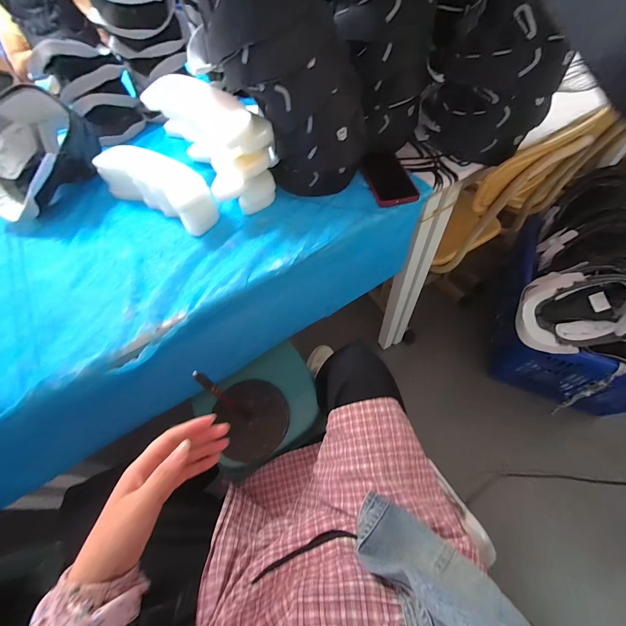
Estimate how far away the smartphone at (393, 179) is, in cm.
59.0
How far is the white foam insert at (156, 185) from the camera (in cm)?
56.5
